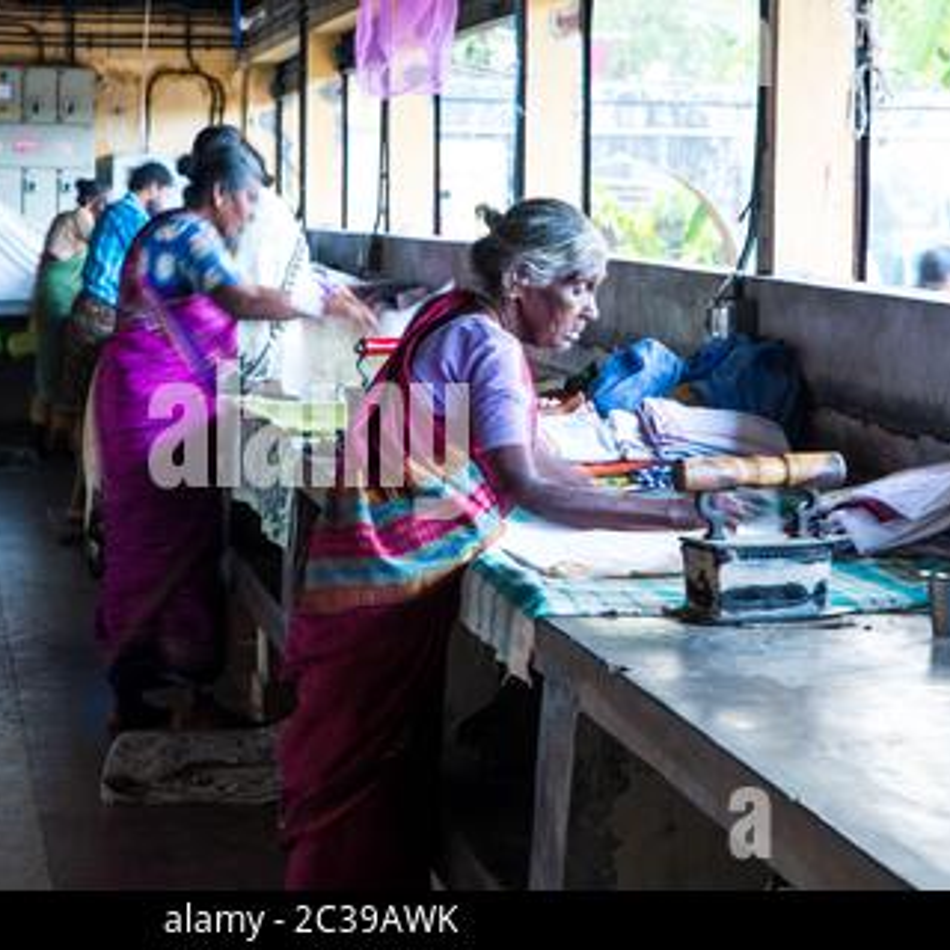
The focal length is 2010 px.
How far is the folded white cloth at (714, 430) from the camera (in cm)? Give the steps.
Edges: (640, 426), (781, 428)
Actual size across the view ~ 31.3 cm
Apparent size = sqrt((781 - 640)**2 + (428 - 426)**2) = 141 px
Depth = focal length * actual size / apparent size = 2010 * 31.3 / 141 = 446.2 cm
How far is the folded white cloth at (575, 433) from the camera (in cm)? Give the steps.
Edges: (539, 433), (612, 433)
Actual size across the view ~ 16.0 cm
Apparent size = 612 - 539 = 73 px
Depth = focal length * actual size / apparent size = 2010 * 16.0 / 73 = 440.5 cm
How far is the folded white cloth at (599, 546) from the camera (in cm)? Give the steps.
Edges: (494, 543), (682, 562)
Actual size across the view ~ 33.1 cm
Apparent size = sqrt((682 - 494)**2 + (562 - 543)**2) = 189 px
Depth = focal length * actual size / apparent size = 2010 * 33.1 / 189 = 352.0 cm
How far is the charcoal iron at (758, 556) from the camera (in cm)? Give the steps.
Edges: (680, 549), (835, 549)
Actual size across the view ~ 23.2 cm
Apparent size = 835 - 680 = 155 px
Depth = focal length * actual size / apparent size = 2010 * 23.2 / 155 = 300.9 cm
